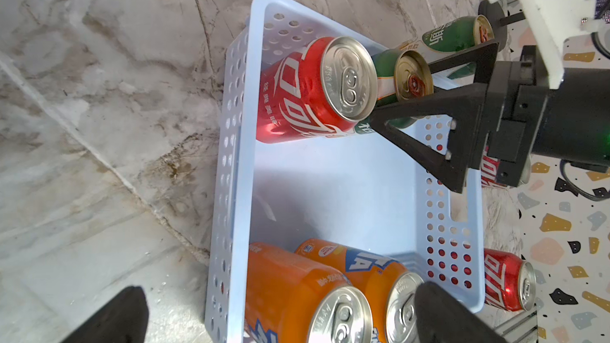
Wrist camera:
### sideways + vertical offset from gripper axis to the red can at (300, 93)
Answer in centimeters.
The in-plane displacement from the gripper axis to the red can at (300, 93) amounts to 1.3 centimeters to the right and 3.2 centimeters up.

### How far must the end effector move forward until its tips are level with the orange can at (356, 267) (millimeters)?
89 millimeters along the approach axis.

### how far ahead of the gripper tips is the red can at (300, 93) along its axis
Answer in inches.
4.4 inches more.

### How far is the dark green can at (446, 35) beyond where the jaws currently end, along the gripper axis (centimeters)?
It's 27.0 centimeters.

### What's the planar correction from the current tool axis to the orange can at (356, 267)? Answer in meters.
Aligning the claw with the orange can at (356, 267) in the end effector's frame takes 0.060 meters to the right and 0.092 meters down.

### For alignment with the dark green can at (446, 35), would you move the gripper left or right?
Easy: right.

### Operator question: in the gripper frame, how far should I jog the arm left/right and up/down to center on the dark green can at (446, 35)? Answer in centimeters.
Move the gripper 18.9 centimeters to the right and 4.6 centimeters up.

